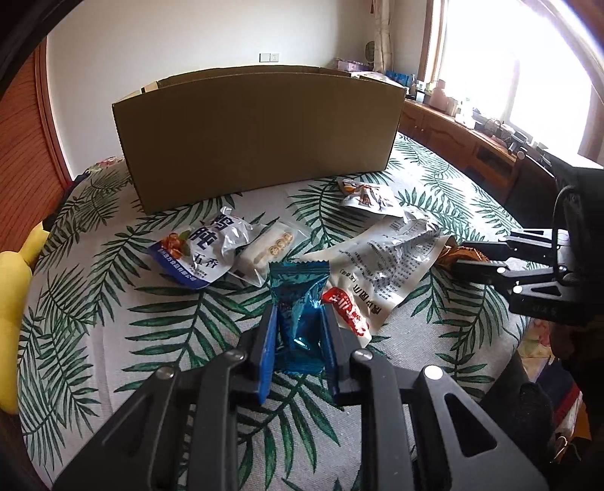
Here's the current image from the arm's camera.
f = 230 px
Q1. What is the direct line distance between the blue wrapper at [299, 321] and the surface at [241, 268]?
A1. Approximately 6.5 cm

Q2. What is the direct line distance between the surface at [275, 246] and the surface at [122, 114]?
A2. Approximately 17.0 cm

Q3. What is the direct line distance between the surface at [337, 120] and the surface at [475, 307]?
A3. Approximately 22.1 cm

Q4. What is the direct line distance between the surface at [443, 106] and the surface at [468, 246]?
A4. Approximately 162.6 cm

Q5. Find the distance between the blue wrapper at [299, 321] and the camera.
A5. Approximately 11.0 cm

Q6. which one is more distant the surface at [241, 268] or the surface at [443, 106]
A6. The surface at [443, 106]

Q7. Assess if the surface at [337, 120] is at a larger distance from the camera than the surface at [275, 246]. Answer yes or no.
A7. Yes

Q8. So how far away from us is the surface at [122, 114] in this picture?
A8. Approximately 12.0 cm

